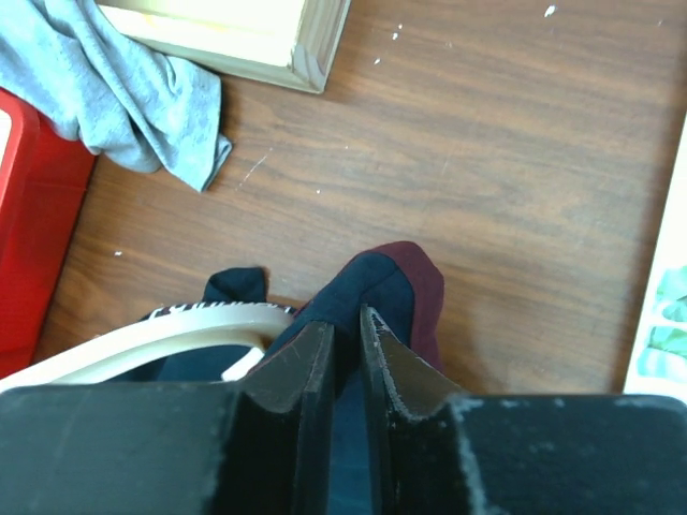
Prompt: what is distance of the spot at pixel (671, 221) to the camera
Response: It's roughly 22.5 centimeters from the lens.

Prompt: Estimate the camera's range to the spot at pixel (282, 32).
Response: Roughly 25.4 centimeters.

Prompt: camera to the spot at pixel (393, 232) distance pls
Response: Approximately 28.9 centimeters.

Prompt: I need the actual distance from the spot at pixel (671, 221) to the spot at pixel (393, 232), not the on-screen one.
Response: Straight line: 15.8 centimeters.

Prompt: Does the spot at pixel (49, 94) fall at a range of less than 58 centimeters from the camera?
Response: yes

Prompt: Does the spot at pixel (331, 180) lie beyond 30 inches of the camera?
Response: no

